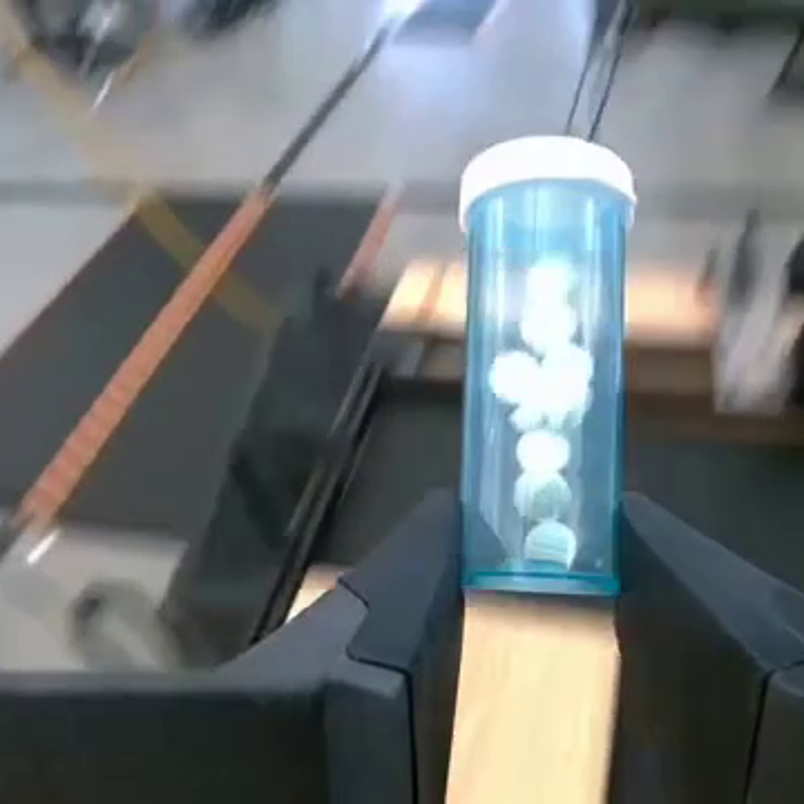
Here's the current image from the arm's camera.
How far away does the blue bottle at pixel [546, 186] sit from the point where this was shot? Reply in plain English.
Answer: The camera depth at the blue bottle at pixel [546, 186] is 4.0 inches.
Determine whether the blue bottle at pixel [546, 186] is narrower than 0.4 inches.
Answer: No.
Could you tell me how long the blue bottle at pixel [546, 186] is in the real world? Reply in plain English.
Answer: The estimate for the length of the blue bottle at pixel [546, 186] is 2.5 inches.
